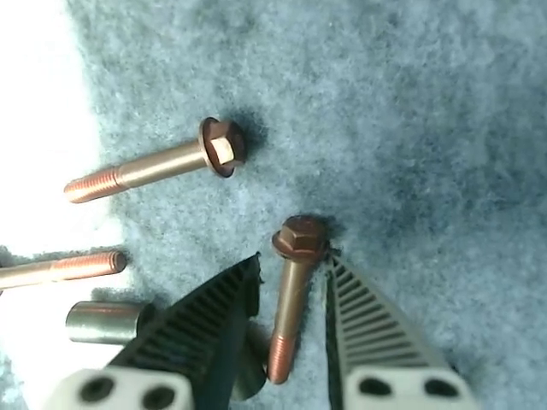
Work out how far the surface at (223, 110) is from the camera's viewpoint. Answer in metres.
0.129
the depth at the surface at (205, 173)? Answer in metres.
0.137
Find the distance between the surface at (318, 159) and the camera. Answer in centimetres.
12.8
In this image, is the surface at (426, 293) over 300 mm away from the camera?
No
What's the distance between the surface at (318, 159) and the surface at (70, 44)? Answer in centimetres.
9.3
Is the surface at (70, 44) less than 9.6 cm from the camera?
No
